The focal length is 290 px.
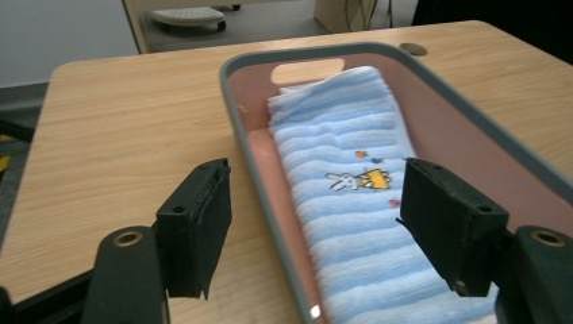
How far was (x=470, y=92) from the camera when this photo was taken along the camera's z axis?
1.388ft

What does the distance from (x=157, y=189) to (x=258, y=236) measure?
0.349ft

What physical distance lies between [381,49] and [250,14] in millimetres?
1915

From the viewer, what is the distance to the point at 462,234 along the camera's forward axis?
7.2 centimetres

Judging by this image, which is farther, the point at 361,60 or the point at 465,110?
the point at 361,60

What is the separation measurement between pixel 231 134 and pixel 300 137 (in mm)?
85

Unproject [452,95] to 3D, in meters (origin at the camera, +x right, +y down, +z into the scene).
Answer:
(0.144, -0.058, 0.254)

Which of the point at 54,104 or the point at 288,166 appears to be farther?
the point at 54,104

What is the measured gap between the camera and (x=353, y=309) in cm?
19.3

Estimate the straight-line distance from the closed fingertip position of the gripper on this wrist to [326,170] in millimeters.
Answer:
152

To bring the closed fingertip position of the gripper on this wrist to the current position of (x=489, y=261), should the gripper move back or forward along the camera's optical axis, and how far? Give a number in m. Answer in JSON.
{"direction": "back", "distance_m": 0.043}

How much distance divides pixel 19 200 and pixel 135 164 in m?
0.096

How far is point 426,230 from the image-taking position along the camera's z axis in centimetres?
8.8

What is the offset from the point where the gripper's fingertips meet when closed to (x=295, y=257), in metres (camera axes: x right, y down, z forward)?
(-0.003, 0.068, 0.118)

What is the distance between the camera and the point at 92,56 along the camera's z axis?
1.204 metres

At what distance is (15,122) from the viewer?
1.124m

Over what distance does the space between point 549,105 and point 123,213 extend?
1.808ft

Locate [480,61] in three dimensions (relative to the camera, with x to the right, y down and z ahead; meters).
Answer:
(0.329, -0.171, 0.494)

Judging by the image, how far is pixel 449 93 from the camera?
256 mm

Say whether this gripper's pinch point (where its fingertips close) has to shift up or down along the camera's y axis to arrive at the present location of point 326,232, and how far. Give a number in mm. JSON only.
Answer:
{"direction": "down", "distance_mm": 46}

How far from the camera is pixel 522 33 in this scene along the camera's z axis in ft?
3.467

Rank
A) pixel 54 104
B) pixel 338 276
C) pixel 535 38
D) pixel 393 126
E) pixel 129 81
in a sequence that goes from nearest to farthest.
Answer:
pixel 338 276
pixel 393 126
pixel 54 104
pixel 129 81
pixel 535 38

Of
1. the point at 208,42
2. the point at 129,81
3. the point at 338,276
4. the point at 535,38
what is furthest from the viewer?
the point at 208,42

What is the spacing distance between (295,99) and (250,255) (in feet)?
0.515

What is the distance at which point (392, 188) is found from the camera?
0.261 meters

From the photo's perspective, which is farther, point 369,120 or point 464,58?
point 464,58

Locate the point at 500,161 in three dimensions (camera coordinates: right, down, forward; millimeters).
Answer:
(162, -1, 221)
